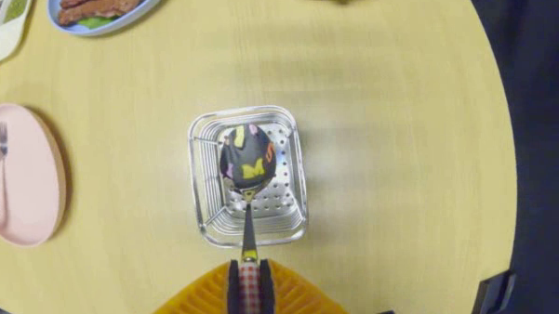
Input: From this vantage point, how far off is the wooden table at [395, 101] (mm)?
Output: 291 mm
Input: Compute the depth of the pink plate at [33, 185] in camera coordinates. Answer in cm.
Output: 28.6 cm
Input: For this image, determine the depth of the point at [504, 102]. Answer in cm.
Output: 29.0 cm
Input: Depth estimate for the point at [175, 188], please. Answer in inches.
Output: 11.6 in
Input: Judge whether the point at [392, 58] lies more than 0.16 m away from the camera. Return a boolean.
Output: True
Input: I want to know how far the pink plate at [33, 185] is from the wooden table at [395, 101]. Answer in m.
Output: 0.449 m
